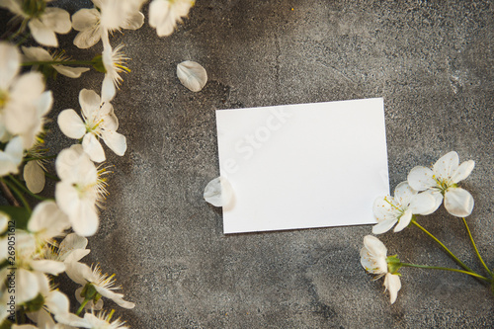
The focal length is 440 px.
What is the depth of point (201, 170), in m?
0.216
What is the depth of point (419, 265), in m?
0.212
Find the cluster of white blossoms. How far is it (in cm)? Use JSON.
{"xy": [414, 205], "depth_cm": 20.5}
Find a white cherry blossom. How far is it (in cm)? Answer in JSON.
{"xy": [78, 190], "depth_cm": 18.2}
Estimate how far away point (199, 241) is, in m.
0.217
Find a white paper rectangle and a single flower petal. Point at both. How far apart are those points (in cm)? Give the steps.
White paper rectangle: pixel (303, 165), depth ≈ 21.6 cm
Single flower petal: pixel (115, 297), depth ≈ 19.4 cm
Difference across the image ≈ 10.3 cm
Depth difference = 21.6 - 19.4 = 2.2 cm
Straight-line distance = √(difference across the image² + depth difference²) = √(10.3² + 2.2²) = 10.5 cm
